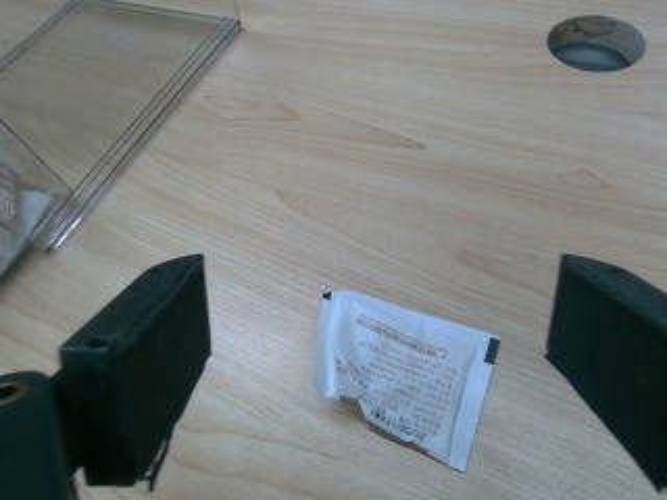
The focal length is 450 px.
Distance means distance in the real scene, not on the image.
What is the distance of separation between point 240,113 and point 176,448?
0.17 metres

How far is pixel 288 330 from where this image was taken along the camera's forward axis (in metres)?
0.18

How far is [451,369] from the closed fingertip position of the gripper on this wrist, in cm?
6.9

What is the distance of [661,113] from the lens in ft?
0.70

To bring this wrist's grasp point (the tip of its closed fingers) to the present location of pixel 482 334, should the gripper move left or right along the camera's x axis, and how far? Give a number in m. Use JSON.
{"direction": "right", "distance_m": 0.046}

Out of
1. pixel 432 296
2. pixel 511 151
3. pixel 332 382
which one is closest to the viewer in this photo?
pixel 332 382

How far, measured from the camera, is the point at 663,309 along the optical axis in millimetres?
71

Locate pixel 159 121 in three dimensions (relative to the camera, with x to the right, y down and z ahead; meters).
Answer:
(-0.098, -0.073, 0.257)

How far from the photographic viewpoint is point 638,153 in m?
0.20

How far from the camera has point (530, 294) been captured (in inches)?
6.93

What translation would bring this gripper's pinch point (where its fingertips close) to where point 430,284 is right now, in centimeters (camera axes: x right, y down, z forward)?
(2.9, 0.6, 7.2)

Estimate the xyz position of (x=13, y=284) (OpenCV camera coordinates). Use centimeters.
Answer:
(-15.0, 1.6, 21.2)

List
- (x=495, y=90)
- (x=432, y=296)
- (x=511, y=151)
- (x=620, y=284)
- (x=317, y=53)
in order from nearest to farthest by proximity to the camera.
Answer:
1. (x=620, y=284)
2. (x=432, y=296)
3. (x=511, y=151)
4. (x=495, y=90)
5. (x=317, y=53)

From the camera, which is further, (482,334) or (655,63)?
(655,63)

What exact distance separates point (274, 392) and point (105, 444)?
0.354ft

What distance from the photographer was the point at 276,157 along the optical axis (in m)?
0.23

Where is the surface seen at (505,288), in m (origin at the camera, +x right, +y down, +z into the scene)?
(0.069, 0.015, 0.179)

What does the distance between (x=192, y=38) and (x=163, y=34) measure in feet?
0.08

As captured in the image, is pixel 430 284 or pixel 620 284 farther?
pixel 430 284

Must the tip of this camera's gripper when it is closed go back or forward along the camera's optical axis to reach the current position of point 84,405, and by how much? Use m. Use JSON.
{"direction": "back", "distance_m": 0.048}

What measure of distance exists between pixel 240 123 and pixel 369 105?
71 mm

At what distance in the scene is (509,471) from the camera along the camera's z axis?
14.7cm

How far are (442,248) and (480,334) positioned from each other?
40 millimetres

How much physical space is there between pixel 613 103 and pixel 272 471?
0.23m

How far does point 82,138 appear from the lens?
0.26 m

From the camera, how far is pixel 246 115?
0.824 feet

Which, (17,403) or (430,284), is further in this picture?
(430,284)
